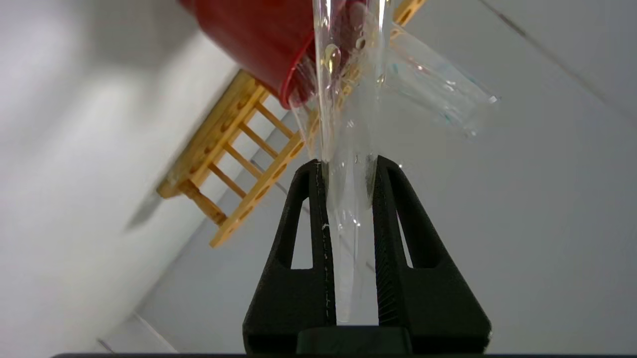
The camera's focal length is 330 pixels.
in the picture how much farther away the point at 417,191 is than the point at 158,171
Answer:
18.5 centimetres
in the picture how much farther away the point at 197,187 is than the point at 95,156
Answer:
12.8 centimetres
in the picture how much farther away the point at 116,336 is than the point at 99,162
Answer:
35.9 centimetres
Estimate depth: the point at 593,215.
Answer:
46.5 centimetres
